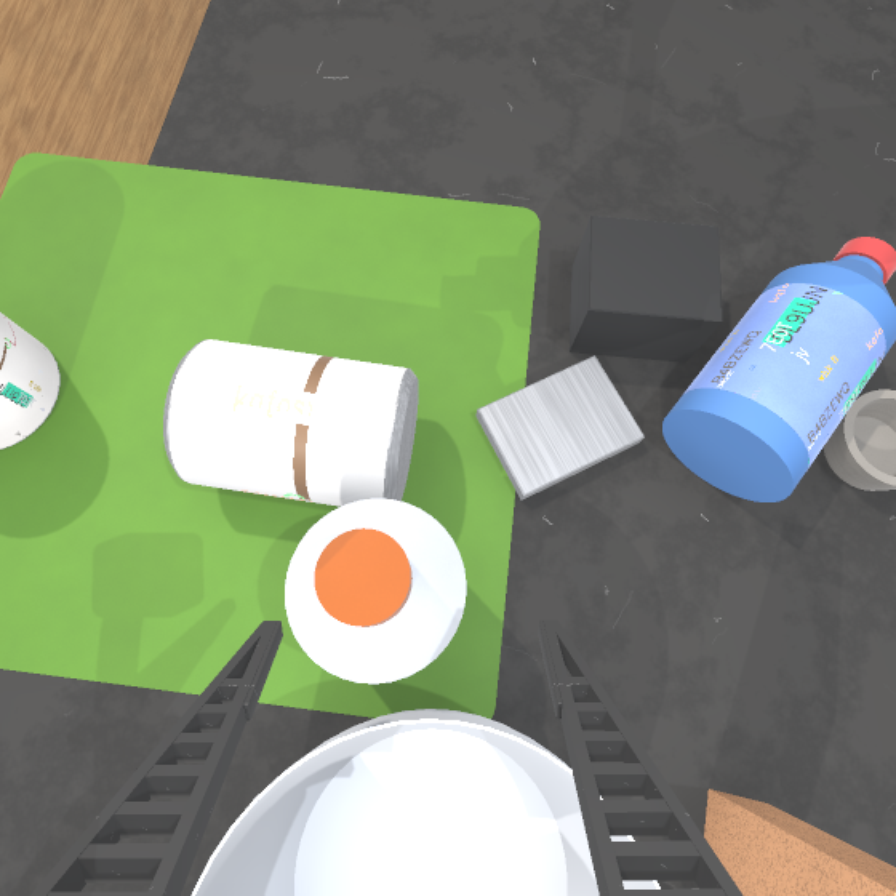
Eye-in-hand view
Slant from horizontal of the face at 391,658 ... 53 degrees
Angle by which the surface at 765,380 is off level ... 19 degrees
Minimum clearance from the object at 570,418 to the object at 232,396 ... 1.3 inches
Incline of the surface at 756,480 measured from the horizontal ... 90 degrees
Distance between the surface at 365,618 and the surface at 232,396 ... 5.5 inches
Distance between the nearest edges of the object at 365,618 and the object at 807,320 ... 5.3 inches
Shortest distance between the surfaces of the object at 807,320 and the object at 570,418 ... 0.4 inches
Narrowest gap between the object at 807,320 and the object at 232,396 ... 5.1 inches
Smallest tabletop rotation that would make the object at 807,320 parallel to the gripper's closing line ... 50 degrees
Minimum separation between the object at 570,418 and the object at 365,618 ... 2.1 inches
